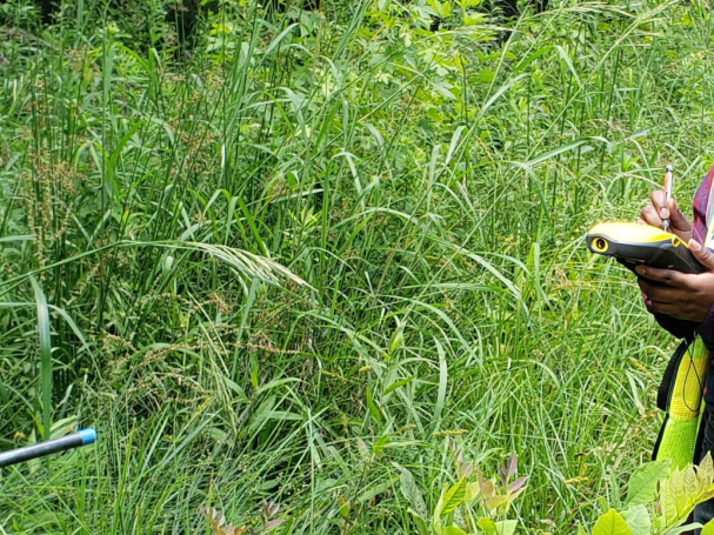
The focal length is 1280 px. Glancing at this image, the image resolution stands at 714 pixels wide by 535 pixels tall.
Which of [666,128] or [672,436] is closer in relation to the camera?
[672,436]

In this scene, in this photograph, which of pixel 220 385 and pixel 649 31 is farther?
pixel 649 31

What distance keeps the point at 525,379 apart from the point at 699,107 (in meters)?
1.90

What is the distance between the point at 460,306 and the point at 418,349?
0.23m

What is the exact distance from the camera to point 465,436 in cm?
297

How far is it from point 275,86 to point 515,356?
3.34 feet

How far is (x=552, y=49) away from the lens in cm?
418

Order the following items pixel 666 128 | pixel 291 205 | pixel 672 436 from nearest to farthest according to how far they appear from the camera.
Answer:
1. pixel 672 436
2. pixel 291 205
3. pixel 666 128

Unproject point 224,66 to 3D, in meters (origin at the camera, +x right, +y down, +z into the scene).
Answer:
(-0.36, -0.56, 3.65)

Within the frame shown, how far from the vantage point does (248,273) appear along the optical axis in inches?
115

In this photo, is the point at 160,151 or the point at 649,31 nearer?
the point at 160,151

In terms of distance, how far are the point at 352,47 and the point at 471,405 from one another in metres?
1.30

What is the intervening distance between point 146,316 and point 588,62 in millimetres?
1928

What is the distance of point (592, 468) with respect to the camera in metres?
2.95

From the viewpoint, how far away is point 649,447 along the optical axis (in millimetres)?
3047

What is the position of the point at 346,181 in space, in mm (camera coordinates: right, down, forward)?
(-25, -232, 3516)

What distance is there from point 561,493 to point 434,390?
1.44 feet

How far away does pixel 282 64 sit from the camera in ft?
12.5

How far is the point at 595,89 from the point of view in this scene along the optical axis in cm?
422

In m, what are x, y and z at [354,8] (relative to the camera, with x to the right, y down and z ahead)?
(0.00, -0.80, 4.01)

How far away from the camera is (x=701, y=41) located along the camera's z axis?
16.1 feet

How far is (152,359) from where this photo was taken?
9.45 feet

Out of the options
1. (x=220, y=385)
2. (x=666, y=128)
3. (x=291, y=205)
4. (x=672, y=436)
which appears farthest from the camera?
(x=666, y=128)
